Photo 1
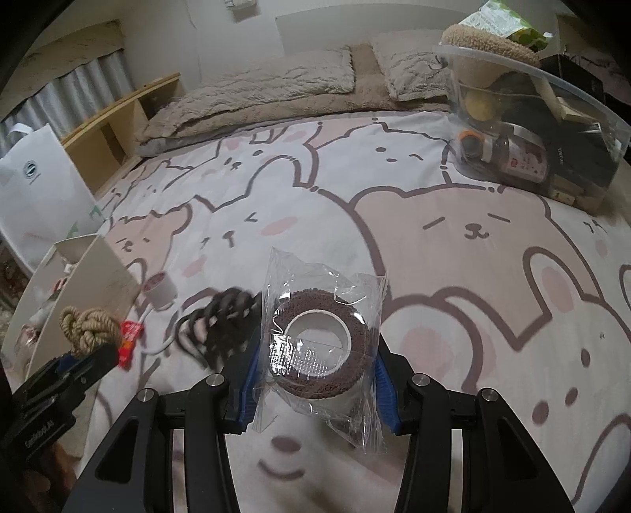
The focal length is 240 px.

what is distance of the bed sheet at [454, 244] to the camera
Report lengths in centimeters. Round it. approx. 24 centimeters
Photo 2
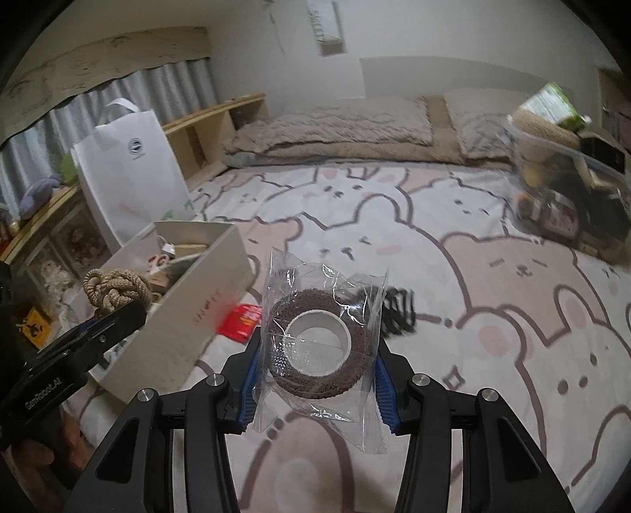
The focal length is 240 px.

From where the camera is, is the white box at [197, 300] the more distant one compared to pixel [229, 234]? no
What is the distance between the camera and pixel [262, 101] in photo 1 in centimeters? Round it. approx. 59 centimeters
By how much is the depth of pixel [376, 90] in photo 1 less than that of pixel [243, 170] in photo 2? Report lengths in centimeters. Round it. 38 centimeters
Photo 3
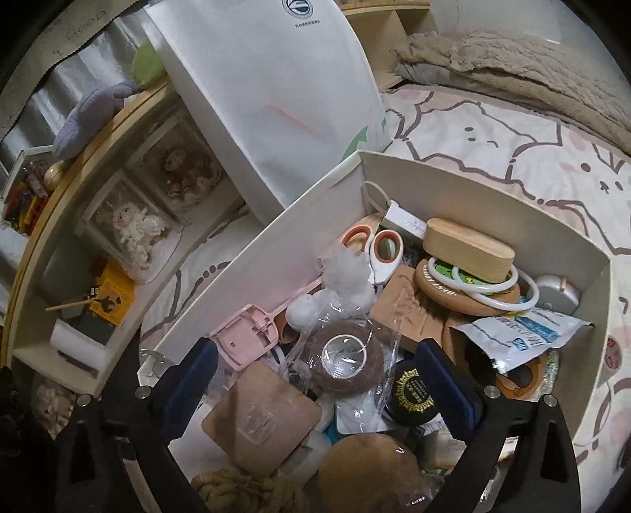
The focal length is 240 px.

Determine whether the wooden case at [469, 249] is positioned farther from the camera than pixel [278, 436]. yes
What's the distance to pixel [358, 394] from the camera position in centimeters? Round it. approx. 15 centimeters
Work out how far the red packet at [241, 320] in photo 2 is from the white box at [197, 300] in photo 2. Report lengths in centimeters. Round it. approx. 7 centimeters
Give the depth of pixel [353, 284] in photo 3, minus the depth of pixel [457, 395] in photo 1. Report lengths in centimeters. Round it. 11 centimeters
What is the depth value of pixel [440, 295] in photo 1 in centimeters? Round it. approx. 20 centimeters
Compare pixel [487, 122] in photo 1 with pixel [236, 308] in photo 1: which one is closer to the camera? pixel [236, 308] in photo 1
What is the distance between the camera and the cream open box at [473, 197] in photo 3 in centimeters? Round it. approx. 17 centimeters
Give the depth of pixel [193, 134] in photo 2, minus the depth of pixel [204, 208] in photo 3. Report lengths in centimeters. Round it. 54 centimeters
